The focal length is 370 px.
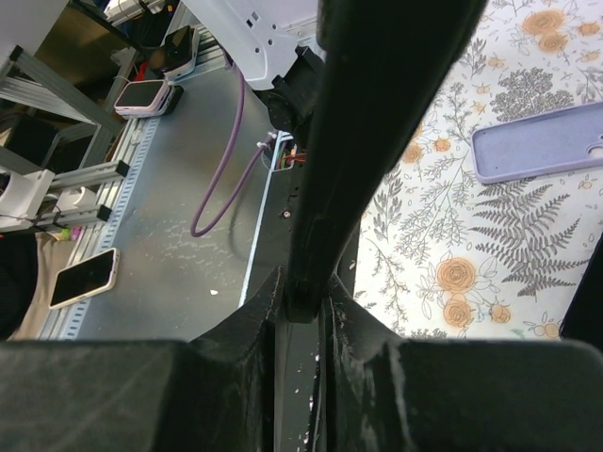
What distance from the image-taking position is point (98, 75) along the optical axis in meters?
2.74

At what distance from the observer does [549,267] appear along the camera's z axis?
0.36 metres

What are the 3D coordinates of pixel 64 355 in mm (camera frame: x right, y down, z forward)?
(-22, 11, 33)

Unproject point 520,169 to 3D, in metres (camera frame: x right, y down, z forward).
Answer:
(0.237, -0.066, 0.403)

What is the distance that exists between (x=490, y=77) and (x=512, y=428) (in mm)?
549

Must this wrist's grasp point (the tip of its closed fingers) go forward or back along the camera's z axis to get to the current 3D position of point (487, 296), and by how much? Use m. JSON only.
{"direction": "forward", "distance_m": 0.222}

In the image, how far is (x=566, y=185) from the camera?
38.2cm

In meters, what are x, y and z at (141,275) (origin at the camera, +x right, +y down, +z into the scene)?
(-0.276, 0.077, 0.620)

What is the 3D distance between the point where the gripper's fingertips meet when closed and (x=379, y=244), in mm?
315

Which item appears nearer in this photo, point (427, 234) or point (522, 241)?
point (522, 241)

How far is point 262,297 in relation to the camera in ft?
0.36

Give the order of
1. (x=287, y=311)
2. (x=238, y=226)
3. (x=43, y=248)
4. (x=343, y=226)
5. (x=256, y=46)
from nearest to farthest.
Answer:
(x=343, y=226) → (x=287, y=311) → (x=256, y=46) → (x=238, y=226) → (x=43, y=248)

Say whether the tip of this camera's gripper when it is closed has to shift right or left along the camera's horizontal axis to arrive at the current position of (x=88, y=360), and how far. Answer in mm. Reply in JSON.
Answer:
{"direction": "left", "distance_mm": 18}

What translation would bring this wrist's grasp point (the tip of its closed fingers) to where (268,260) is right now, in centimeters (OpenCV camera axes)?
(-4.8, 2.3, 36.2)

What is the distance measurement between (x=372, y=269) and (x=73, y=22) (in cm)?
309.5

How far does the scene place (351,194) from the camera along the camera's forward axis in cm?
6.1

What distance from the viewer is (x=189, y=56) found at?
838 mm

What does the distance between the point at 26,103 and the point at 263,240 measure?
2.28 m

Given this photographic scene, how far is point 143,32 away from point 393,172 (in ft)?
4.48

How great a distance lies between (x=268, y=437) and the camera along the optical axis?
7.4 centimetres

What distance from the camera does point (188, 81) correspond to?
83.4 cm

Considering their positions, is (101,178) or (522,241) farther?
(101,178)

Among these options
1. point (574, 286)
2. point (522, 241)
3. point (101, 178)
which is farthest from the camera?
point (101, 178)

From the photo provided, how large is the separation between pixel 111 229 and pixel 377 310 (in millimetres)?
560

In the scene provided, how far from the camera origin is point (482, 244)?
15.56 inches

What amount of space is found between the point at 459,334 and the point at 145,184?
629 mm
